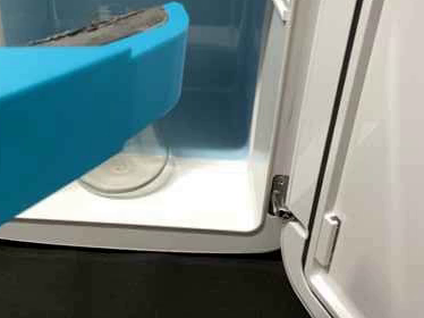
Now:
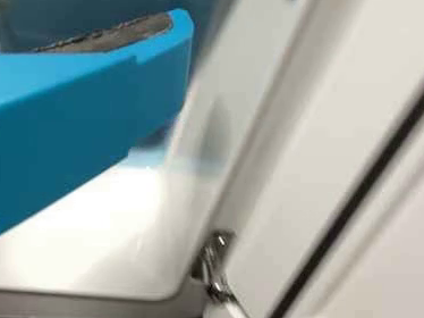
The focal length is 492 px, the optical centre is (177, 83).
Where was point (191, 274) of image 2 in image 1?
[267, 212]
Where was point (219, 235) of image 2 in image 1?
[277, 178]
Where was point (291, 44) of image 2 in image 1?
[287, 49]
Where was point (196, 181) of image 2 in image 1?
[263, 150]
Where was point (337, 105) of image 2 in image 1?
[316, 77]
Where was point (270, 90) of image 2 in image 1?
[283, 77]
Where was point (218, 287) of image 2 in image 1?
[282, 210]
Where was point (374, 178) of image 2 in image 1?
[337, 111]
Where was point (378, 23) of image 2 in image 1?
[324, 29]
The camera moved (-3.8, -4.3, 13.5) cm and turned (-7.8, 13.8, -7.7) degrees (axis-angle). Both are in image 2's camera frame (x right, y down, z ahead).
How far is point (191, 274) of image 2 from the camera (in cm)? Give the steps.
Same point in image 1: (267, 212)
Lens distortion: small
Corrected for the turn = (267, 212) rotated by (7.8, -13.8, 7.7) degrees = (134, 144)
Shift in y = 144 - 274 = -130 px
Pixels from centre = 144 - 83 = 61 px
Depth = (focal length * move down - pixels from centre * move ahead) / shift = (492 * (-4.3) - 61 * 13.5) / (-130) = (-2115.6 - 823.5) / (-130) = -2939.1 / (-130) = 22.6 cm
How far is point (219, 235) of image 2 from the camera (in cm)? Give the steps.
Same point in image 1: (277, 178)
Lens distortion: small
Corrected for the turn = (277, 178) rotated by (7.8, -13.8, 7.7) degrees = (148, 113)
Shift in y = 113 - 235 = -122 px
Pixels from centre = 113 - 83 = 30 px
Depth = (focal length * move down - pixels from centre * move ahead) / shift = (492 * (-4.3) - 30 * 13.5) / (-122) = (-2115.6 - 405) / (-122) = -2520.6 / (-122) = 20.7 cm
